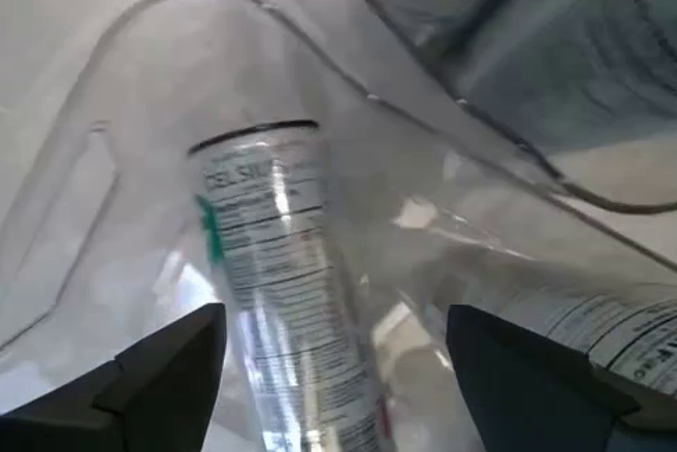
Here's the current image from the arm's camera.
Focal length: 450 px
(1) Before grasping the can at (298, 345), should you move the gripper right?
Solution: no
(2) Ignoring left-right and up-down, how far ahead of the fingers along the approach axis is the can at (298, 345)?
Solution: 0.045 m
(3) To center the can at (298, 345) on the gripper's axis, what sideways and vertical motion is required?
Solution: 0.012 m to the left and 0.034 m down
